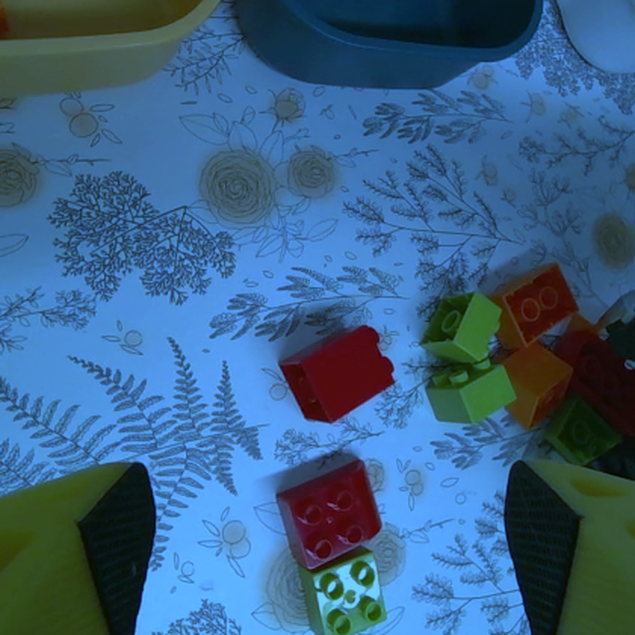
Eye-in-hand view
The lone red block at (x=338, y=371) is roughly 47 millimeters across.
